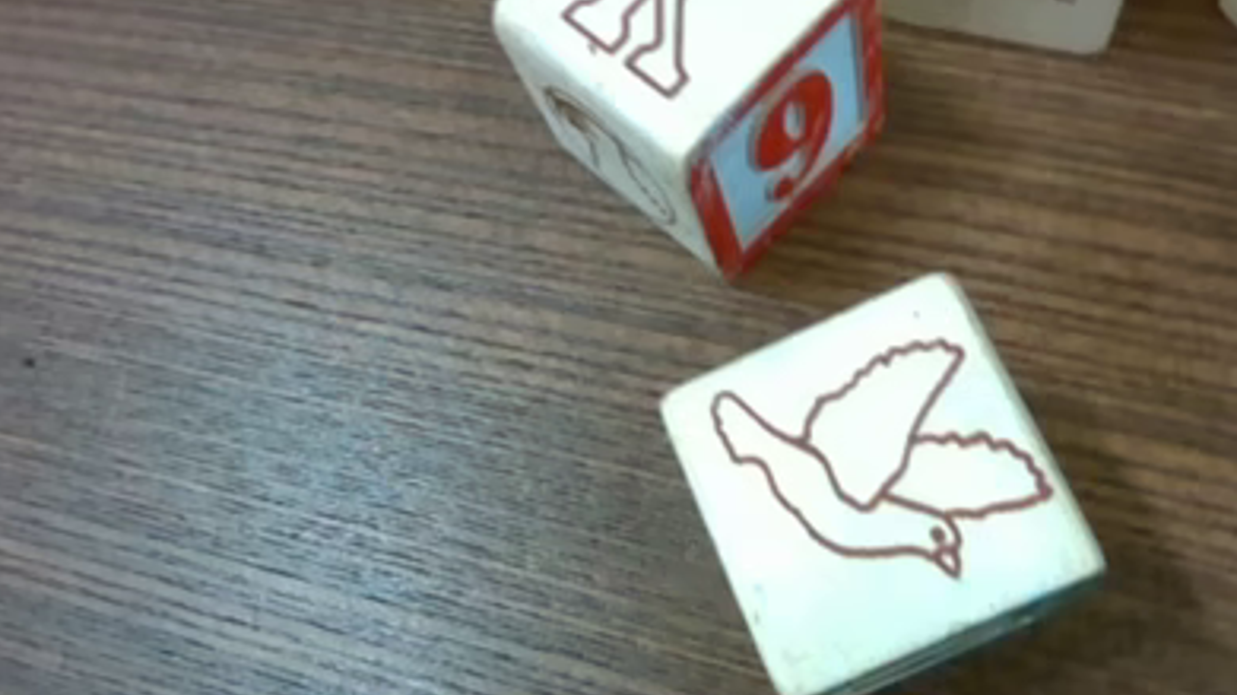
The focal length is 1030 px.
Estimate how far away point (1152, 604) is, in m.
0.112
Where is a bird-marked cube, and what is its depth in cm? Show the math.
Pixel: (873, 471)
Edges: (723, 564), (1032, 424)
Size in pixels = √((1032 − 723)² + (564 − 424)²) = 339 px
True size ≈ 2.9 cm
Depth = focal length × true size / size in pixels = 1030 × 2.9 / 339 = 8.8 cm
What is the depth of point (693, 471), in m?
0.092
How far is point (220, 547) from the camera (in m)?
0.132
